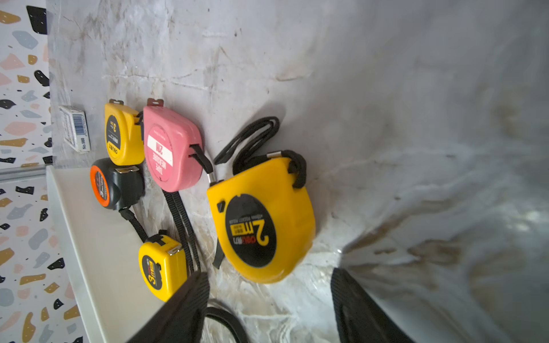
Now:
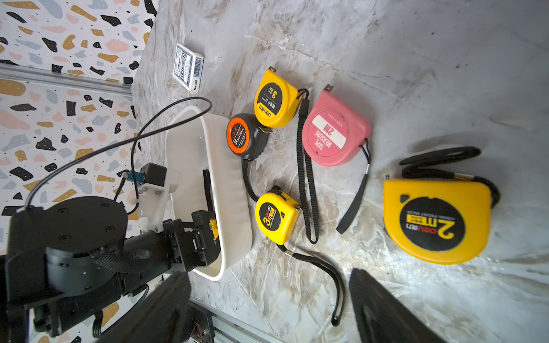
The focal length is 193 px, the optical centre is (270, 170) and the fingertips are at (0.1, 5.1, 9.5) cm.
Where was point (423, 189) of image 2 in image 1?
[232, 187]
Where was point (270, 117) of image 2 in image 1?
[117, 154]
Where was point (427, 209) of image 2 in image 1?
[241, 212]
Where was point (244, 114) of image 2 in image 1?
[101, 159]
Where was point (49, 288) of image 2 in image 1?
out of view
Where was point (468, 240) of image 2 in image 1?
[280, 240]
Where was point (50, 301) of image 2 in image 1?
out of view
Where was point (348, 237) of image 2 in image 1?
[228, 269]
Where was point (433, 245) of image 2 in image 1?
[258, 258]
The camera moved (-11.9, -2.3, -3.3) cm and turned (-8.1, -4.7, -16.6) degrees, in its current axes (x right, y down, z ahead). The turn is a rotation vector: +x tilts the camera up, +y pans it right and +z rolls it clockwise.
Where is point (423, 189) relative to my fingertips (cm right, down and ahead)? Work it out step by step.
Same point in image 1: (232, 187)
Lens distortion: small
Corrected for the turn = (232, 187) rotated by (8.1, 4.7, 16.6) degrees = (249, 151)
Parallax in x = 249 - 423 = -174 px
Pixels from centre = 249 - 270 = -21 px
Depth = (focal length * move right - pixels from centre * move ahead) / parallax = (193 * (-11.9) - (-21) * (-3.3)) / (-174) = (-2296.7 - 69.3) / (-174) = -2366 / (-174) = 13.6 cm
Right of the camera ≈ 10.9 cm
Down from the camera ≈ 1.2 cm
Offset = (right, down, depth) - fingertips = (10.9, 1.2, 13.6) - (0.1, 5.1, 9.5) = (10.8, -3.9, 4.1) cm
If I closed now, would that point be between the fingertips? no
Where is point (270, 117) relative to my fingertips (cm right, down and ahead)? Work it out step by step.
Same point in image 1: (117, 154)
Lens distortion: small
Corrected for the turn = (117, 154) rotated by (8.1, 4.7, 16.6) degrees = (150, 88)
Parallax in x = 150 - 270 = -120 px
Pixels from centre = 150 - 270 = -120 px
Depth = (focal length * move right - pixels from centre * move ahead) / parallax = (193 * (-11.9) - (-120) * (-3.3)) / (-120) = (-2296.7 - 396) / (-120) = -2692.7 / (-120) = 22.4 cm
Right of the camera ≈ 0.0 cm
Down from the camera ≈ -5.8 cm
Offset = (right, down, depth) - fingertips = (0.0, -5.8, 22.4) - (0.1, 5.1, 9.5) = (-0.1, -10.9, 12.9) cm
If I closed now, would that point be between the fingertips? no
